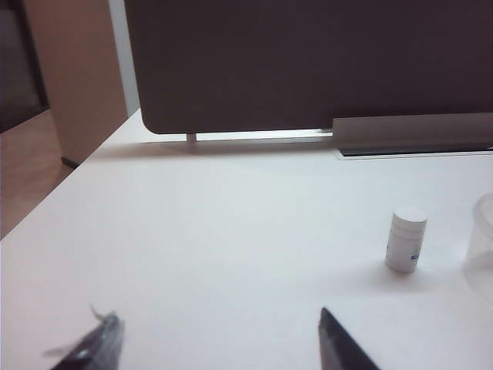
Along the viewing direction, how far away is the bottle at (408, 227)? It's 35.2 centimeters away.
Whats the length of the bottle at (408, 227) It's about 6.9 centimeters long.
